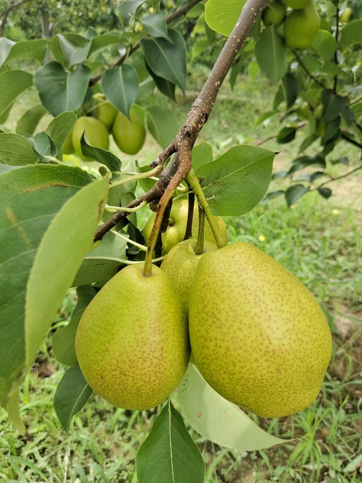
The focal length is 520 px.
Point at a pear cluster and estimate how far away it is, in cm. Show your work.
Pixel: (207, 322)
Opposite edges: (79, 322), (331, 336)
Size in the image = sqrt((331 - 79)^2 + (336 - 322)^2) = 252 px
True size: about 13.2 cm
Depth = focal length * true size / size in the image = 520 * 13.2 / 252 = 27.2 cm
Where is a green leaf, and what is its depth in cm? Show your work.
Pixel: (63, 260)
Opposite edges: (28, 366), (105, 177)
Size in the image = sqrt((105 - 28)^2 + (366 - 177)^2) = 204 px
True size: about 8.0 cm
Depth = focal length * true size / size in the image = 520 * 8.0 / 204 = 20.4 cm
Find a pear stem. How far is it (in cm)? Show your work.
Pixel: (205, 206)
Opposite edges: (189, 170), (221, 247)
Size in the image = sqrt((221 - 189)^2 + (247 - 170)^2) = 83 px
True size: about 4.6 cm
Depth = focal length * true size / size in the image = 520 * 4.6 / 83 = 28.8 cm
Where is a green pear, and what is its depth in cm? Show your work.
Pixel: (257, 332)
Opposite edges: (216, 251), (297, 411)
Size in the image = sqrt((297 - 216)^2 + (411 - 251)^2) = 179 px
True size: about 9.3 cm
Depth = focal length * true size / size in the image = 520 * 9.3 / 179 = 27.0 cm
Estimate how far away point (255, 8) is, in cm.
36.8
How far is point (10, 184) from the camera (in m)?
0.262
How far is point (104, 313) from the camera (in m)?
0.281
